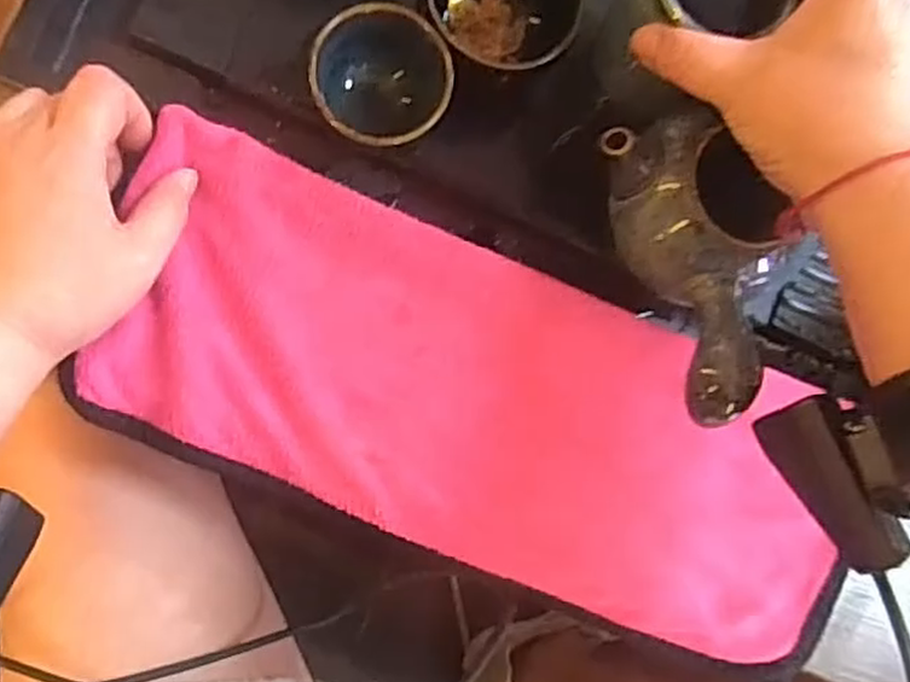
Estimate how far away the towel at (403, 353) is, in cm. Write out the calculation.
Endpoints: (135, 303), (837, 589)
Real span ≈ 34.5 cm
Apparent span = sqrt((837 - 135)^2 + (589 - 303)^2) = 758 px
Focal length ≈ 810 px
Distance from the camera = focal length * real span / apparent span = 810 * 34.5 / 758 = 36.9 cm
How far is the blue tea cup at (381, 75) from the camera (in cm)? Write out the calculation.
Endpoints: (307, 75), (455, 75)
Real span ≈ 6.8 cm
Apparent span = 455 - 307 = 148 px
Distance from the camera = focal length * real span / apparent span = 810 * 6.8 / 148 = 37.2 cm
